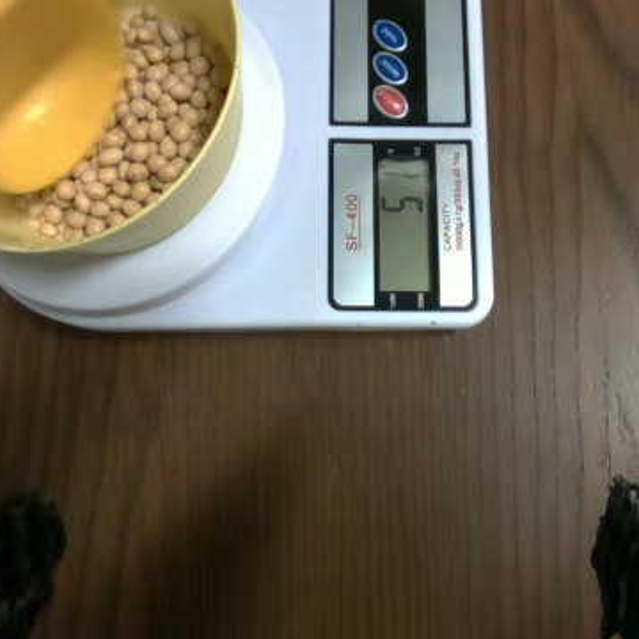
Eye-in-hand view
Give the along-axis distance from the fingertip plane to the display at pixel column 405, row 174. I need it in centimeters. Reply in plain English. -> The approach depth from the fingertips to the display at pixel column 405, row 174 is about 15.2 cm.
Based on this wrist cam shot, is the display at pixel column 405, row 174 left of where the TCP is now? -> Nope
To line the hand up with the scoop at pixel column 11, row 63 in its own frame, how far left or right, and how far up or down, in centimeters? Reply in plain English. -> The in-plane displacement from the gripper axis to the scoop at pixel column 11, row 63 amounts to 10.6 cm left and 6.6 cm up.
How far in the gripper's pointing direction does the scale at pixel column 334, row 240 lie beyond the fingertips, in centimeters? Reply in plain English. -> The along-axis distance from the fingertips to the scale at pixel column 334, row 240 works out to 13.6 cm.
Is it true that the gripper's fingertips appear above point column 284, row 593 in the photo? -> Yep.
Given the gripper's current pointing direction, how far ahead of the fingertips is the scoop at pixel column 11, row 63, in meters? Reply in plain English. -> Along where the gripper points, the separation between its tips and the scoop at pixel column 11, row 63 is 0.136 m.
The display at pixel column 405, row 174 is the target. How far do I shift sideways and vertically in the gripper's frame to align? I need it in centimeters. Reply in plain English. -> Aligning the claw with the display at pixel column 405, row 174 in the gripper's frame takes 2.8 cm right and 2.5 cm up.
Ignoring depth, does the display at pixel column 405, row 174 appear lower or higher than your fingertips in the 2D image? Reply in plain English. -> The display at pixel column 405, row 174 is higher in the 2D image.
